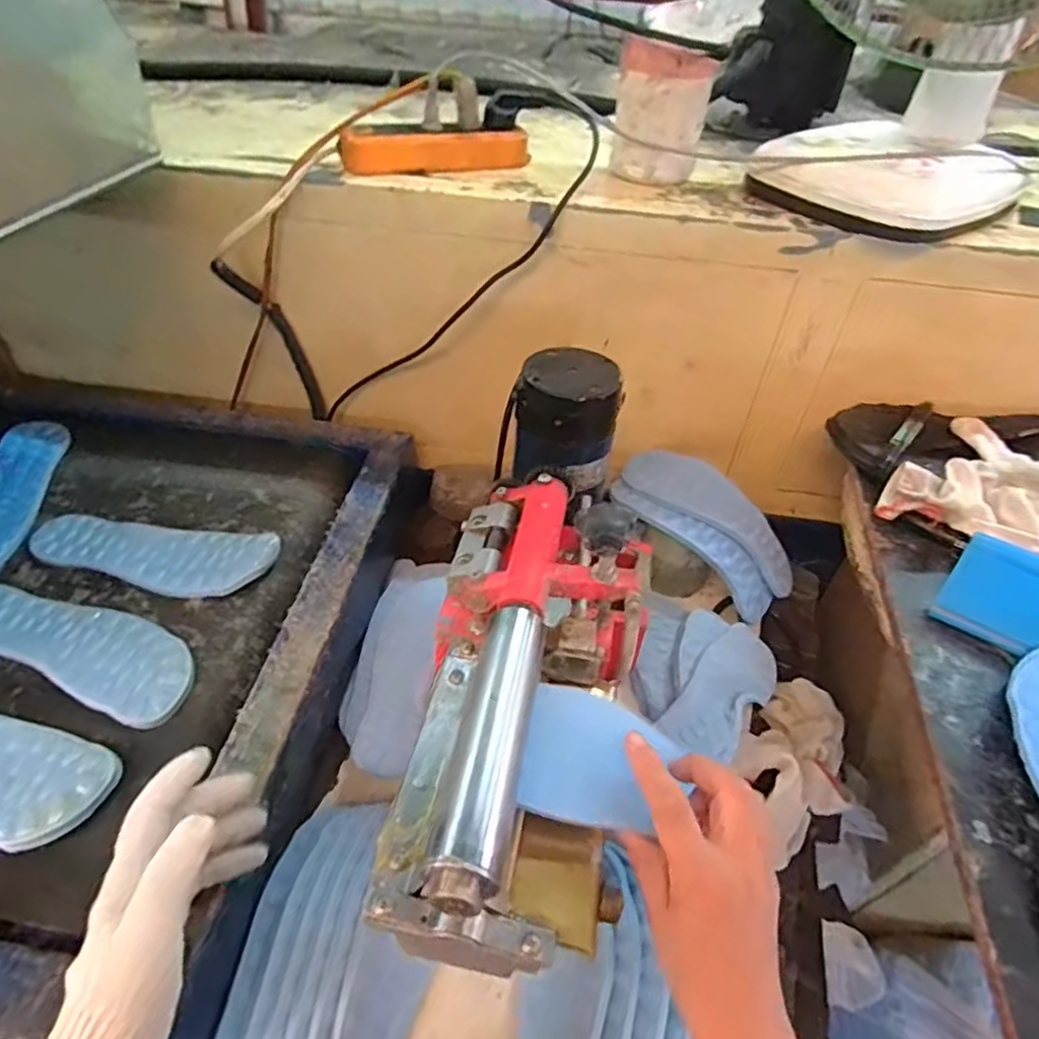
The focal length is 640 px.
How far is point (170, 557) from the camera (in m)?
0.61
